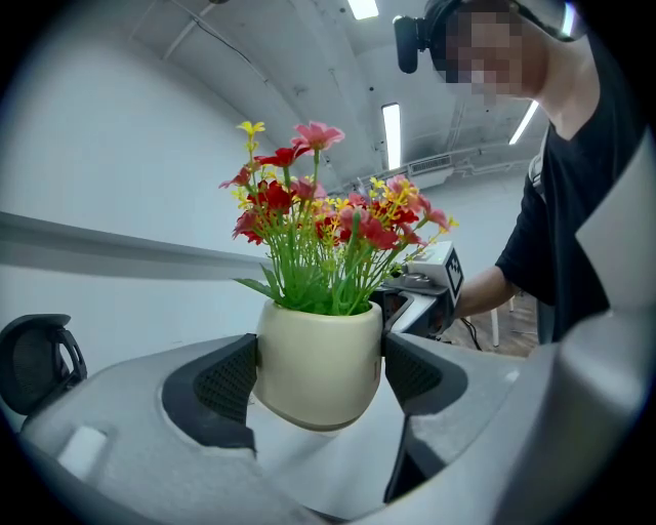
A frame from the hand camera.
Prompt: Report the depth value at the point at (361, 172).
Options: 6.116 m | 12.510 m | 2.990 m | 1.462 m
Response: 2.990 m

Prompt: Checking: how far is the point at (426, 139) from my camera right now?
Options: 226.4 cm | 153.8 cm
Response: 226.4 cm

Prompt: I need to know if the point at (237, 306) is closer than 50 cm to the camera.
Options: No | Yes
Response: No

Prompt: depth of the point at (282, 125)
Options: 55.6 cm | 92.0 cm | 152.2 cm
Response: 152.2 cm

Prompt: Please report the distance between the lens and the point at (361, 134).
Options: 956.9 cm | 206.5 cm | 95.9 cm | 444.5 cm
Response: 206.5 cm

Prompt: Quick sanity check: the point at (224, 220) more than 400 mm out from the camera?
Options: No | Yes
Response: Yes

